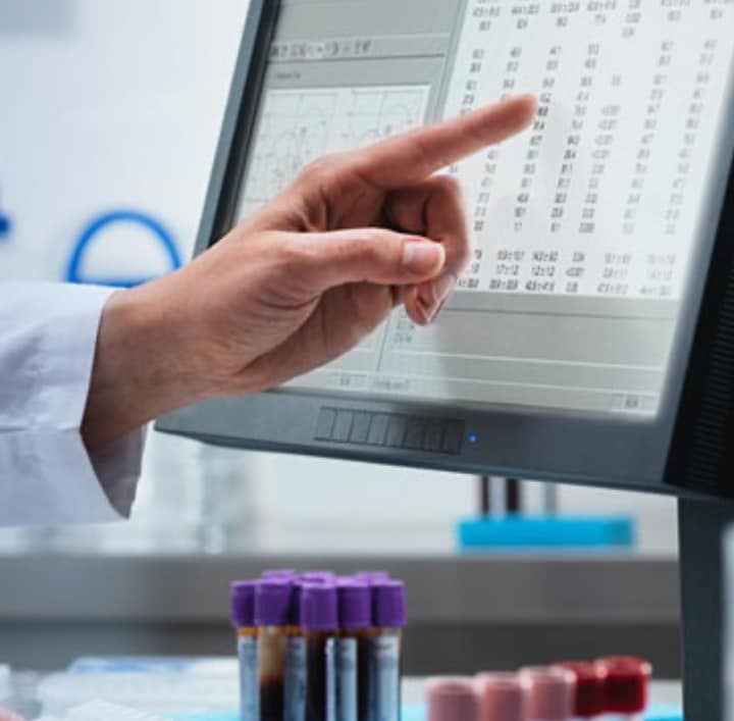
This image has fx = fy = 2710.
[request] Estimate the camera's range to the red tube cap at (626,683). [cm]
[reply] 95.3
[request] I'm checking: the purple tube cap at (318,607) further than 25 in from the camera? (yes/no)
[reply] Yes.
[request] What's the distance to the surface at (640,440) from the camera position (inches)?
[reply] 35.5
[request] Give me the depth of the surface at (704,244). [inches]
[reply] 35.4
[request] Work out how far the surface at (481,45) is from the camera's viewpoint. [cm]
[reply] 98.4
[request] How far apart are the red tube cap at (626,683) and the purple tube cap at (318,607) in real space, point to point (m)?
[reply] 0.128
